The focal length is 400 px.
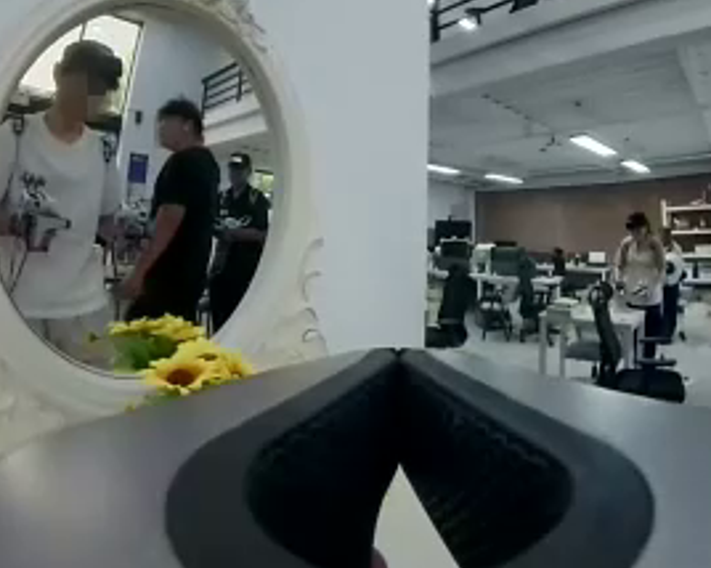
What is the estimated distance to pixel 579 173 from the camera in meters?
4.86

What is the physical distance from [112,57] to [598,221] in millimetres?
5903

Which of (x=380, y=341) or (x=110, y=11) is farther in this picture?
(x=380, y=341)

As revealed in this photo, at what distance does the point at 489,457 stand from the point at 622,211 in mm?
6066

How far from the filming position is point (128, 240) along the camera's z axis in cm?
55.8

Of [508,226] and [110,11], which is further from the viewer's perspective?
[508,226]

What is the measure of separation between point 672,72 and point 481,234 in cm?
341.6

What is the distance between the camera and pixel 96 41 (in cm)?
45.2

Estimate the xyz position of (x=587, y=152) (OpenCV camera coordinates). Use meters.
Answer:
(3.010, -1.559, 4.445)

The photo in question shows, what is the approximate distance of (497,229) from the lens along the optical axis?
5489 mm

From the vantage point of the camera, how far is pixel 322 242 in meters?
0.76

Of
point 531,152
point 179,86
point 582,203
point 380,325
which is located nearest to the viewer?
point 179,86

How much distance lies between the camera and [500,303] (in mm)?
5454

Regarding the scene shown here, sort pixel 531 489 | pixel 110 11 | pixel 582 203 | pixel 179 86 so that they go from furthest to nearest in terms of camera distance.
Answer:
pixel 582 203
pixel 179 86
pixel 110 11
pixel 531 489

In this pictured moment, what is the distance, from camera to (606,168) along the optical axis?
188.25 inches

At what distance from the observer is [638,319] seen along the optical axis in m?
2.90

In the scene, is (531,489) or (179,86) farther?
(179,86)

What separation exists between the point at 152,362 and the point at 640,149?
6.05m

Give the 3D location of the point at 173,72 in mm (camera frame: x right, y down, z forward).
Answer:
(-294, -307, 541)

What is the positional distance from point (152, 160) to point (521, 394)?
24.26 inches

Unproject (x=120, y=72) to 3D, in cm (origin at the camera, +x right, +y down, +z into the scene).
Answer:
(-35.4, -28.0, 49.1)

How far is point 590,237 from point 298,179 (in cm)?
552.1

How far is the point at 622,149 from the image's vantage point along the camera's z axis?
14.834 feet
